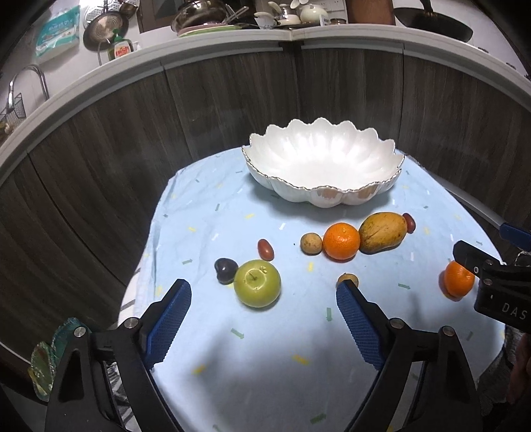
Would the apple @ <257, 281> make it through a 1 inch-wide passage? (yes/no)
no
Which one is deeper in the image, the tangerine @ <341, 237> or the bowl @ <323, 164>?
Looks like the bowl.
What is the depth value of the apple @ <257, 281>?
Estimated at 18.9 centimetres.
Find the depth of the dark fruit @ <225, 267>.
Approximately 22.7 centimetres.
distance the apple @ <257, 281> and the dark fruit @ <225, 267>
About 5.3 centimetres.
